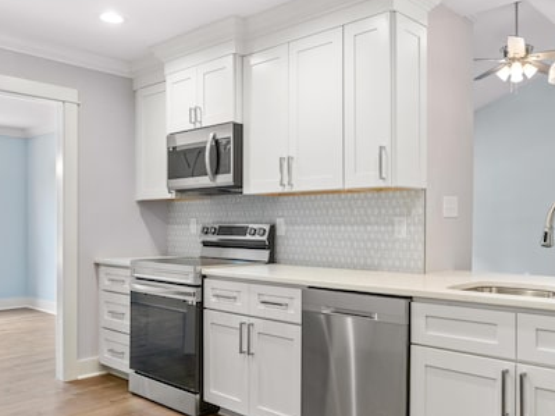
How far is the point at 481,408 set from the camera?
194 cm

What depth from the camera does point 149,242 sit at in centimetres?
469

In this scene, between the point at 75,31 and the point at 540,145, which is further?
the point at 540,145

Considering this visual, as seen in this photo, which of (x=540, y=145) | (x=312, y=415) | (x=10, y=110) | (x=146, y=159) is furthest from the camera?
(x=540, y=145)

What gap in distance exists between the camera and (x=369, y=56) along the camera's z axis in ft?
9.28

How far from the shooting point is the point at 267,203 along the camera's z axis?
12.6 ft

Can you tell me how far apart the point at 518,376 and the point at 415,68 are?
5.57 ft

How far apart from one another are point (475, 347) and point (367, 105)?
4.66 feet

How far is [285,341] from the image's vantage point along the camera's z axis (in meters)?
2.73

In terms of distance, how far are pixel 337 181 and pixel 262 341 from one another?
0.97 m

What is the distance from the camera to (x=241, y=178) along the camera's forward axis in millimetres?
3573

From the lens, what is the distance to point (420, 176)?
2.86 metres

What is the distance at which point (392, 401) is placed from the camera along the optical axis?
2.23m

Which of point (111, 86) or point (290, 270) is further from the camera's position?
point (111, 86)

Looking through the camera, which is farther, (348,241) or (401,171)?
(348,241)

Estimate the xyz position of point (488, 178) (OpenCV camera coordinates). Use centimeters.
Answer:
(348, -49, 842)

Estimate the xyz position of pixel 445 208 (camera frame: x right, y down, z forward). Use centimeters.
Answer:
(99, 0, 304)

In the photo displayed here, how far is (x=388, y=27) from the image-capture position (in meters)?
2.73

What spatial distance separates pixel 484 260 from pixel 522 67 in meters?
4.61

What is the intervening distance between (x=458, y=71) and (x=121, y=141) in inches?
108

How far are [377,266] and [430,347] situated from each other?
101cm

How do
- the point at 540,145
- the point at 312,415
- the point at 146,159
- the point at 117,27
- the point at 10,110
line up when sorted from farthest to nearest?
the point at 540,145, the point at 10,110, the point at 146,159, the point at 117,27, the point at 312,415

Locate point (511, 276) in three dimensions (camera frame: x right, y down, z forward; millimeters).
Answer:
(1230, 359, 2656)
